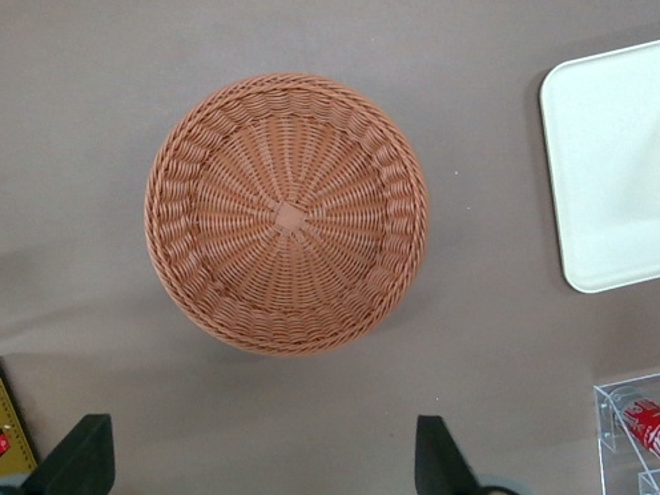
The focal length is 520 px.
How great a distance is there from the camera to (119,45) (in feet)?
1.77

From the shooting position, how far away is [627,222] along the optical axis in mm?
613

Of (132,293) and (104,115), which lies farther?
(132,293)

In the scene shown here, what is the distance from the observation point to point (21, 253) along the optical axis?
1.870ft

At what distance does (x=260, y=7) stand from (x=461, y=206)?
309 millimetres

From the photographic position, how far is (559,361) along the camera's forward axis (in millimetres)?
640

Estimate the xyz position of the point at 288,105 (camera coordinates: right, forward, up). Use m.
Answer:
(-0.044, 0.537, 0.147)

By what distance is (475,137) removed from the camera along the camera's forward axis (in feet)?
1.92

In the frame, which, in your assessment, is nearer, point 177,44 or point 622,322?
point 177,44

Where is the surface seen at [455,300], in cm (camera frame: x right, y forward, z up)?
(14.8, 61.7, -6.2)

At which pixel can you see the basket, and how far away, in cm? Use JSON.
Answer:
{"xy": [285, 213], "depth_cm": 57.0}

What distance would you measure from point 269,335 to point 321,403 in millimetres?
129

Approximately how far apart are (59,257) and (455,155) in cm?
46.4

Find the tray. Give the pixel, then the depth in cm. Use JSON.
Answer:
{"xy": [615, 172], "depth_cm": 60.1}

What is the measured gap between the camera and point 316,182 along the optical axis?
568mm

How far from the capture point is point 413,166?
528 millimetres

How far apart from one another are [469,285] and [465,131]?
0.582 ft

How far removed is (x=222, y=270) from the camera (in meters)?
0.58
